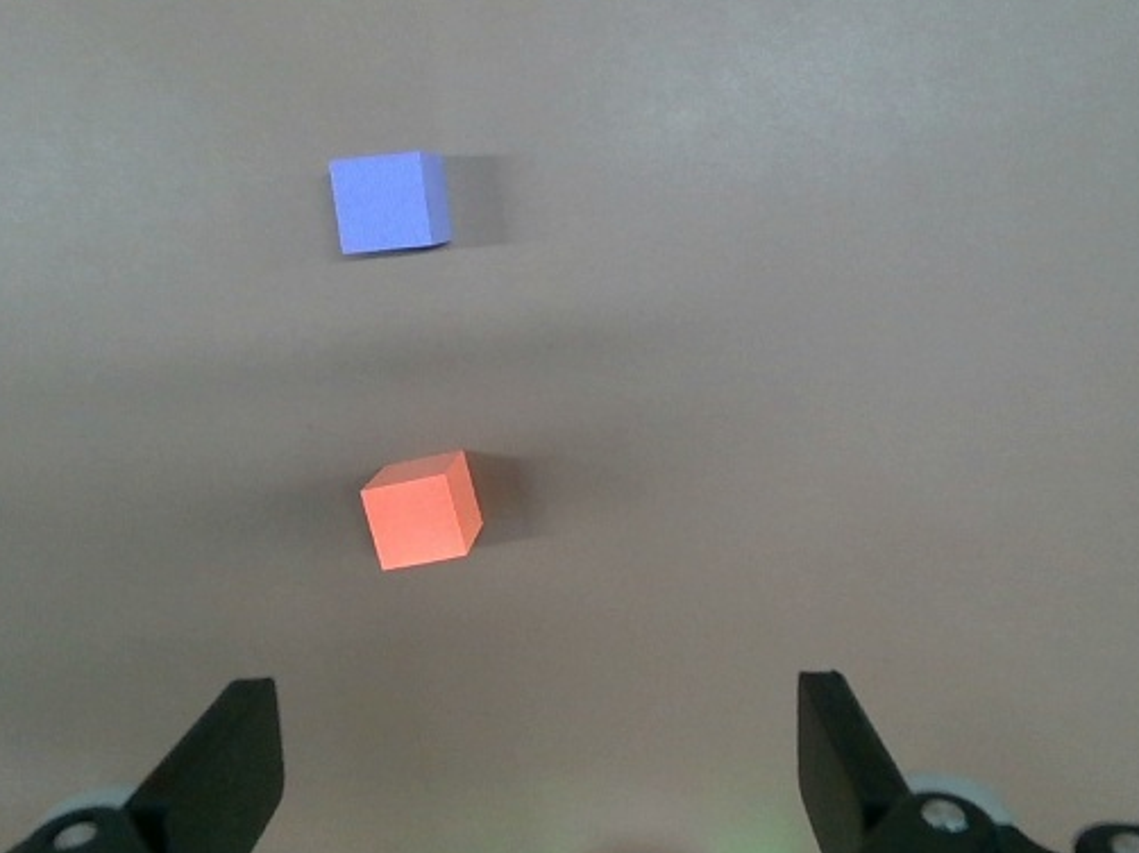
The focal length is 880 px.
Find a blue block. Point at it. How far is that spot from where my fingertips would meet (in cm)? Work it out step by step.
Where the fingertips would meet: pixel (539, 688), depth ≈ 16.4 cm
Blue block: pixel (393, 205), depth ≈ 55.9 cm
Ahead = object depth − fingertip depth = 55.9 − 16.4 = 39.5 cm
Right of the fingertips ≈ -11.9 cm
Down from the fingertips ≈ -16.4 cm
Straight-line distance = √(ahead² + right² + down²) = √(39.5² + (-11.9)² + (-16.4)²) = 44.4 cm
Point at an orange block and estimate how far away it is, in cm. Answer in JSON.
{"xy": [423, 511], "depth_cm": 60.1}
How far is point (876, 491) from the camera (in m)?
0.642
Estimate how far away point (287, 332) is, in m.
0.645
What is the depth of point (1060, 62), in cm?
57.6
